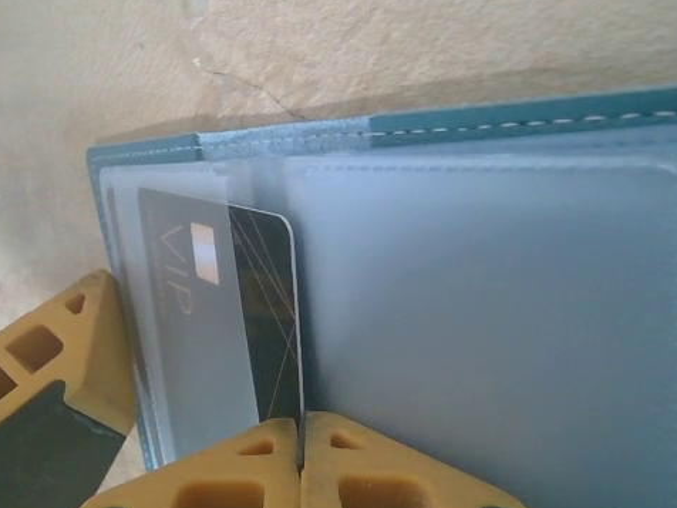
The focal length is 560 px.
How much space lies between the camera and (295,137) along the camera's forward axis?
0.09 meters

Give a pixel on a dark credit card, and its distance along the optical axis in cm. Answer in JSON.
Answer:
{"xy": [263, 316], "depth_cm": 10.4}

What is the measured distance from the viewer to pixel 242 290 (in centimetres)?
10.7

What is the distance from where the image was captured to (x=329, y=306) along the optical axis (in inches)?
3.64

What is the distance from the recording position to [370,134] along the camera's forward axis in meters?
0.08

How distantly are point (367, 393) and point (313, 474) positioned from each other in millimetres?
22

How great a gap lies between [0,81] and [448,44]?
0.586ft

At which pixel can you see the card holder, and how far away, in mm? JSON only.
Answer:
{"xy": [489, 133], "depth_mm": 69}

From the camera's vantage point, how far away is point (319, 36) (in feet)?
0.28

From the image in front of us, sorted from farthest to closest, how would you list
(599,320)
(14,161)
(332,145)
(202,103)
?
(14,161)
(202,103)
(332,145)
(599,320)

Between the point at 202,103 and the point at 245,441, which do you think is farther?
the point at 202,103

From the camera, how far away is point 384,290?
0.08 metres

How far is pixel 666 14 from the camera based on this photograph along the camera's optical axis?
0.06 metres

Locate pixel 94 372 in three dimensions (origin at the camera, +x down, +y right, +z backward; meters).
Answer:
(0.027, -0.055, -0.124)

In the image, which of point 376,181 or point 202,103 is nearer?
point 376,181

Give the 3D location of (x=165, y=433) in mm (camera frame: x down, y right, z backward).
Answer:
(48, -46, -147)

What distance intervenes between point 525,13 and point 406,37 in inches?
0.64

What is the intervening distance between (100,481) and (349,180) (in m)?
0.11

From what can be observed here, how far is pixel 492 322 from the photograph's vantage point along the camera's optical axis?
0.238 ft
